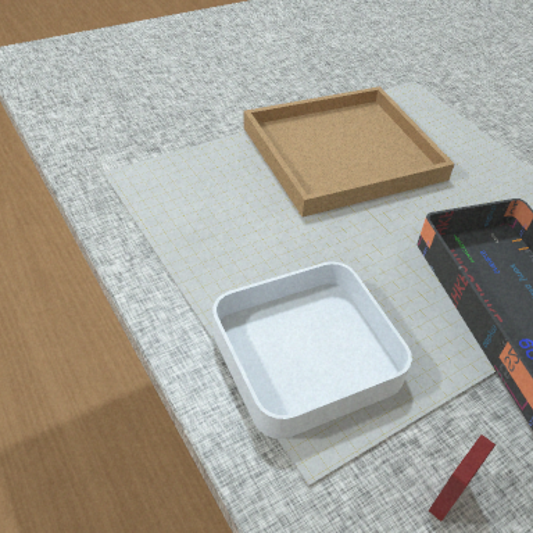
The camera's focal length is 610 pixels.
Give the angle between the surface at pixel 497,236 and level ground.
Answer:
~0 degrees
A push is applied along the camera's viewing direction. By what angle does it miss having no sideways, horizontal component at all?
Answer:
~43 degrees
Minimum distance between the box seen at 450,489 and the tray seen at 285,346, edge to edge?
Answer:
~7.3 cm
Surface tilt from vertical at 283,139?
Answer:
~90 degrees
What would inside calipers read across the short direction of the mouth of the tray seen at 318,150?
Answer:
~14.9 cm
